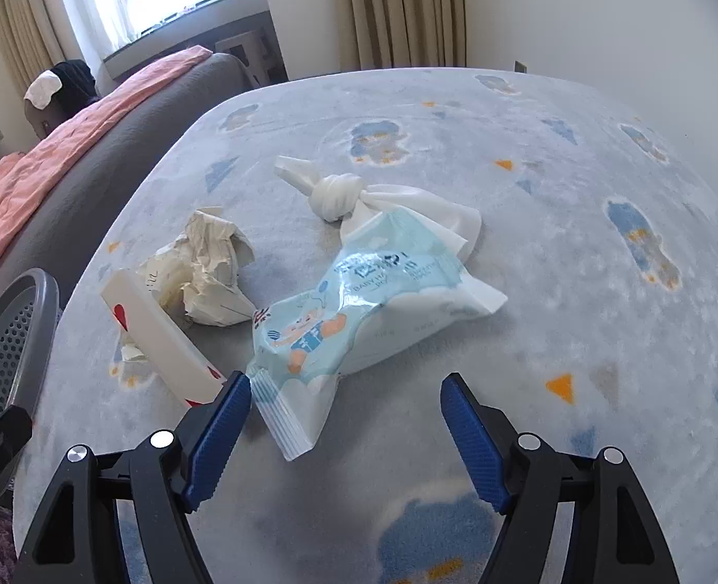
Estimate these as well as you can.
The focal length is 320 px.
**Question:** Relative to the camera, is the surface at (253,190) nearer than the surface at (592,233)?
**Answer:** no

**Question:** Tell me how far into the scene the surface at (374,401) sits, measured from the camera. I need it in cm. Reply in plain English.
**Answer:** The depth of the surface at (374,401) is 12.8 centimetres.

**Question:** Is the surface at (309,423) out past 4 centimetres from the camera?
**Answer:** yes

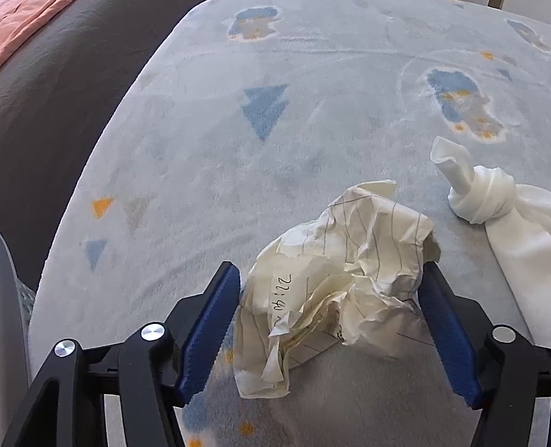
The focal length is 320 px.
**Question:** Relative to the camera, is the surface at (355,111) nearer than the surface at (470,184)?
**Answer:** no

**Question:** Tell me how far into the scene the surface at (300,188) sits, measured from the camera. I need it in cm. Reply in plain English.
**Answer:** The depth of the surface at (300,188) is 16.7 centimetres.

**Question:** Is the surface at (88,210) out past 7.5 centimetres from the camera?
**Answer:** yes

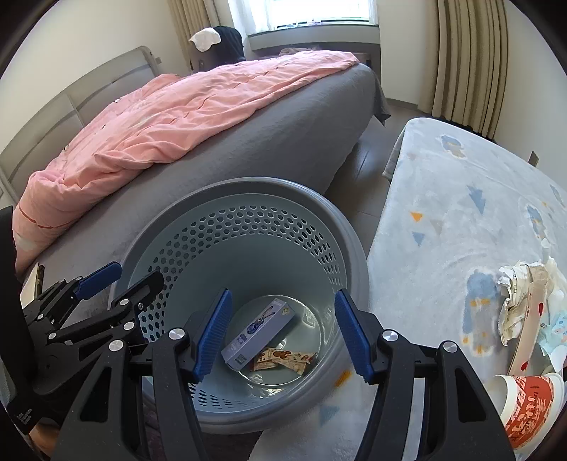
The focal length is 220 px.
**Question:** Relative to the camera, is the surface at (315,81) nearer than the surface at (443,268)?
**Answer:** no

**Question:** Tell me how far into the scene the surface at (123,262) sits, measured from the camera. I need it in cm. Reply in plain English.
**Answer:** The depth of the surface at (123,262) is 20.2 centimetres.

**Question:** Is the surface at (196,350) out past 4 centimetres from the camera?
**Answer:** yes

